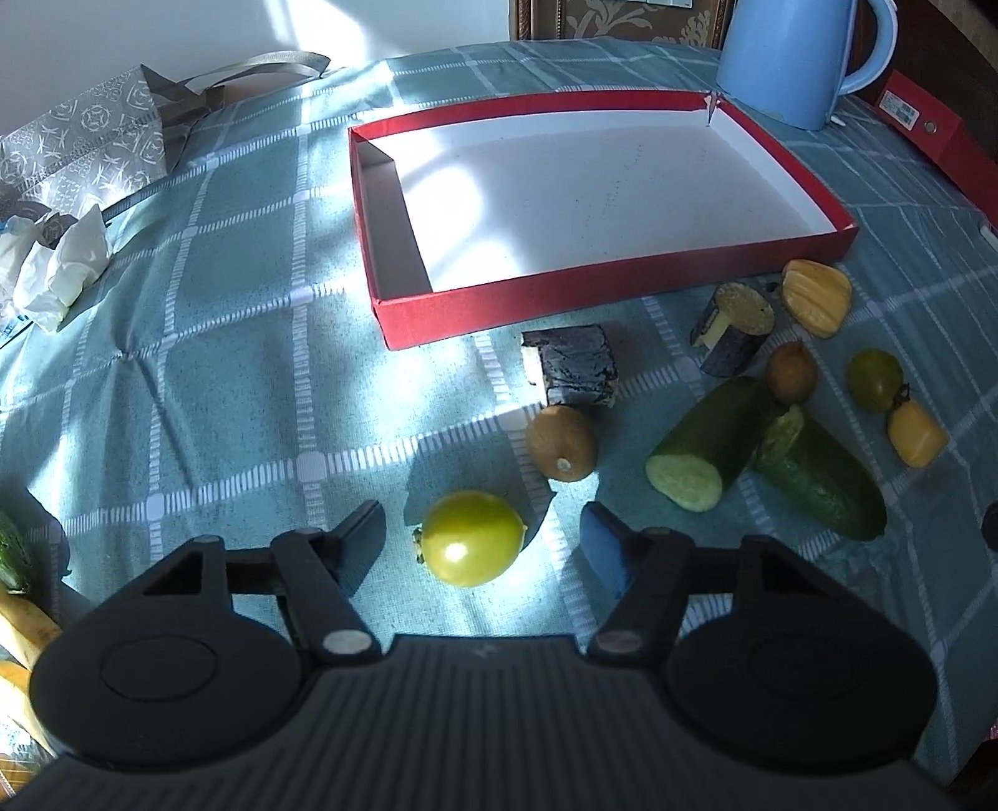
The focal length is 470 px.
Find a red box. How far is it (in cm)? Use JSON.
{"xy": [549, 204], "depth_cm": 26.9}
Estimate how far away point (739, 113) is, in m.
0.293
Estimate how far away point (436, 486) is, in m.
0.183
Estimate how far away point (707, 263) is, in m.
0.213
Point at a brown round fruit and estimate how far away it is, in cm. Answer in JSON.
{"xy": [559, 435], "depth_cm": 17.1}
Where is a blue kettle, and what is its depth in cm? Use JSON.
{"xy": [784, 55], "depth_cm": 31.5}
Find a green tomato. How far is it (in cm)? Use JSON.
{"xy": [874, 375], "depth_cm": 18.0}
